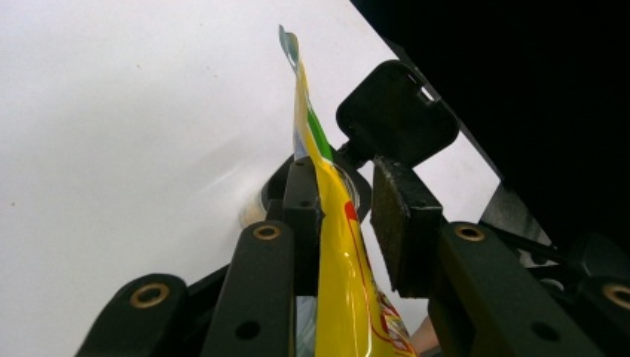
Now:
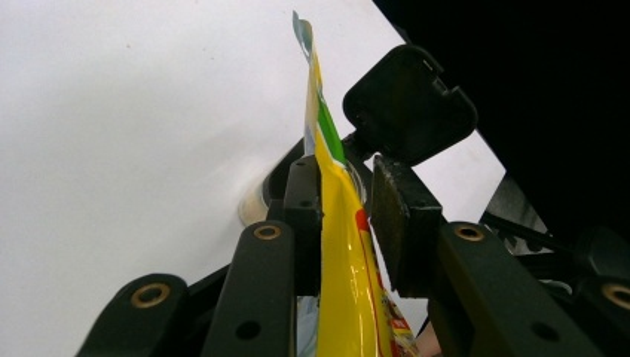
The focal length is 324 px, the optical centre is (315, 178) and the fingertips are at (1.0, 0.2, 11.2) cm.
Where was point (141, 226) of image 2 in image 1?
[148, 232]
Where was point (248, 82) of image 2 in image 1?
[249, 97]
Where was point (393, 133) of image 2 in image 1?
[384, 141]
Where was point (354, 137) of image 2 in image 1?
[347, 147]
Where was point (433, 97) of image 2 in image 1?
[418, 107]
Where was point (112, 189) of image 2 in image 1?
[121, 197]
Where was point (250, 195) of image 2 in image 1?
[250, 203]
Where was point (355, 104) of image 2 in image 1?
[348, 116]
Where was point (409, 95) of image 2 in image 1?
[396, 106]
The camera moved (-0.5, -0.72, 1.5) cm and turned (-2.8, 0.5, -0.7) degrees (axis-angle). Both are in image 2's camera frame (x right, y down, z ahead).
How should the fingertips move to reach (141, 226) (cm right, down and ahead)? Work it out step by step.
In image 1: (148, 232)
Lens distortion: small
With the camera's turn undone = (148, 232) rotated by (2.8, -0.5, 0.7) degrees = (145, 214)
Parallax in y = 214 - 226 = -12 px
Pixels from centre = 214 - 178 = 36 px
Depth = (focal length * move down - pixels from centre * move ahead) / parallax = (324 * (-0.72) - 36 * 1.5) / (-12) = (-233.28 - 54) / (-12) = -287.28 / (-12) = 23.9 cm
Right of the camera = (x - centre x) * depth / focal length = (141 - 315) * 23.9 / 324 = -12.8 cm
Down from the camera = (y - centre y) * depth / focal length = (226 - 178) * 23.9 / 324 = 3.5 cm
From the fingertips = (right, down, depth) - fingertips = (-12.8, 3.5, 23.9) - (1.0, 0.2, 11.2) = (-13.8, 3.3, 12.7) cm
If I closed now, would that point be between the fingertips? no
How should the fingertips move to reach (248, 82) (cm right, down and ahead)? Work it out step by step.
In image 1: (249, 97)
Lens distortion: small
With the camera's turn undone = (249, 97) rotated by (2.8, -0.5, 0.7) degrees = (246, 79)
Parallax in y = 79 - 82 = -3 px, too small to triangulate
Depth by eye: about 31.4 cm
Right of the camera = (x - centre x) * depth / focal length = (248 - 315) * 31.4 / 324 = -6.5 cm
Down from the camera = (y - centre y) * depth / focal length = (82 - 178) * 31.4 / 324 = -9.3 cm
From the fingertips = (right, down, depth) - fingertips = (-6.5, -9.3, 31.4) - (1.0, 0.2, 11.2) = (-7.5, -9.5, 20.2) cm
If I closed now, would that point be between the fingertips? no
